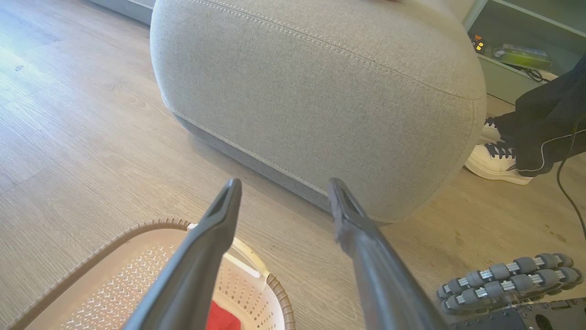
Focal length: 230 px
The spot at pixel 337,270 is how far from the camera in inches? Reply in plain English.
Answer:
The camera is 17 in from the spot at pixel 337,270.
Can you estimate how far the spot at pixel 337,270 is from the spot at pixel 103,69 in inches? Reply in plain English.
Answer:
That's roughly 36 in.
Camera distance of the spot at pixel 460,85 in inches? Reply in plain English.
Answer:
Approximately 10 in.
